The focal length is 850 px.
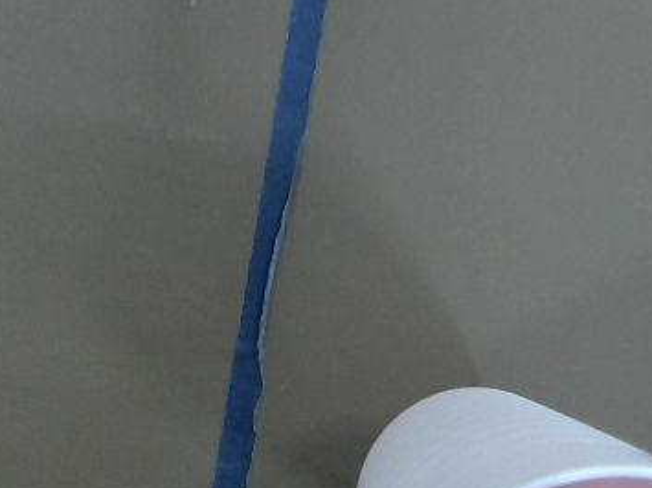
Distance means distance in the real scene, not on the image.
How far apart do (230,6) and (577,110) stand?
0.338ft

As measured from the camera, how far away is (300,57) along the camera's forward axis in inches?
9.37

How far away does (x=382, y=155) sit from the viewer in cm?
24.1

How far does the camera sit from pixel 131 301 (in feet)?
0.79

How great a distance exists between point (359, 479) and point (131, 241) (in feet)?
0.30

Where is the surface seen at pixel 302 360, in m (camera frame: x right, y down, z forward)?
(-0.007, 0.033, 0.243)

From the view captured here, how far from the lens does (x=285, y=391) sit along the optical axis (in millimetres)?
243

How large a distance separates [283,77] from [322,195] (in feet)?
0.12

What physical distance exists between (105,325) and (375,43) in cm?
11.0

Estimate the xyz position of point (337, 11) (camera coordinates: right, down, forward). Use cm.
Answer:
(0.3, -6.6, 23.8)

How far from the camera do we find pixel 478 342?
0.807ft

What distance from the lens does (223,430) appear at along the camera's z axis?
0.798 ft

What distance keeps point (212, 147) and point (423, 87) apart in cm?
6.2

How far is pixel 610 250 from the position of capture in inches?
9.70

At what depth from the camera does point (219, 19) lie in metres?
0.24

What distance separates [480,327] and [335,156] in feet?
0.21

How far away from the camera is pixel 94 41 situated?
234 millimetres

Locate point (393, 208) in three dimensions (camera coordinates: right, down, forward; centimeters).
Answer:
(1.9, -1.0, 24.2)
